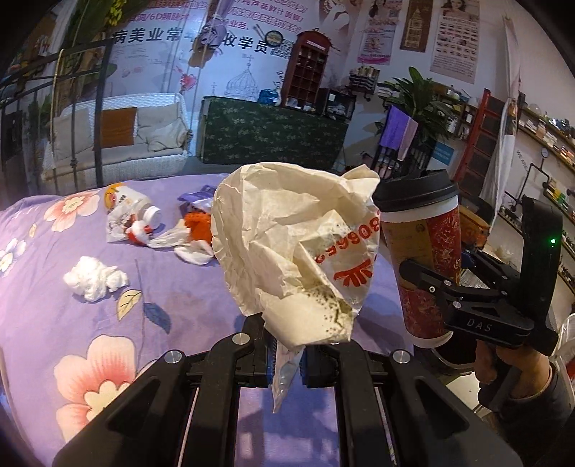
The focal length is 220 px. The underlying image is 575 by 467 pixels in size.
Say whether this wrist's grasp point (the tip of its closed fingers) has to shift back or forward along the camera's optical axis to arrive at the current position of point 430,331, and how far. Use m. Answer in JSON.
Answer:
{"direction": "forward", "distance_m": 0.033}

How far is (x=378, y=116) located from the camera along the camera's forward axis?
94.38 inches

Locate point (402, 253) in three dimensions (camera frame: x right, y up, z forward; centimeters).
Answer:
(9.0, -0.9, 15.9)

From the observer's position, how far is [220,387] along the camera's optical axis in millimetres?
51

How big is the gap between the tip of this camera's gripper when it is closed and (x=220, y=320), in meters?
0.14

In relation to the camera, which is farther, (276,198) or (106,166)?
(106,166)

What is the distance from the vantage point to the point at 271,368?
6.7 centimetres

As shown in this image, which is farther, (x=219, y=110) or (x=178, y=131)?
(x=219, y=110)

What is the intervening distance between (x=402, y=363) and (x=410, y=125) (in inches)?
76.94

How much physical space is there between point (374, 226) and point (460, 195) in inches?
87.54

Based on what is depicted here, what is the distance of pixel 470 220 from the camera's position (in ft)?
4.02

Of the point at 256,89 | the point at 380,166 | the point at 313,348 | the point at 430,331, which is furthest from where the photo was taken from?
the point at 256,89

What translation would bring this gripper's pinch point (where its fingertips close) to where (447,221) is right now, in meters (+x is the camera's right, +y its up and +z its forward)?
(0.117, 0.049, 0.001)

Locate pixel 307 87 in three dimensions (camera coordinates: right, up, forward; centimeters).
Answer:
(25.2, 209.4, 247.5)

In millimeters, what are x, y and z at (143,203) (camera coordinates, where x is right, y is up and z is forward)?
(-255, 67, 322)

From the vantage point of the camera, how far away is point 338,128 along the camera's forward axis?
273.9cm

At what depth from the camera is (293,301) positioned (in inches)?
2.95

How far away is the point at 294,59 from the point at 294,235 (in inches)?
123.29

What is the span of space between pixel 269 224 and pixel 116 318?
0.24 meters

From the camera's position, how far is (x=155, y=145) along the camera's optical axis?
119.3cm

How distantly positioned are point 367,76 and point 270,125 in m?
1.57

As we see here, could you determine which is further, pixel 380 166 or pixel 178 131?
pixel 380 166

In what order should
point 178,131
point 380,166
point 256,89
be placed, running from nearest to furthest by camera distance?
point 178,131
point 380,166
point 256,89

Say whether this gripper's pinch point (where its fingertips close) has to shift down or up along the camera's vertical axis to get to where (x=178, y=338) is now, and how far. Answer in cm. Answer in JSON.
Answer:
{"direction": "down", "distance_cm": 6.9}

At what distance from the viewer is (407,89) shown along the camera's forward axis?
1.71 m

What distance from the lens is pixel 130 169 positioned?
1.05 meters
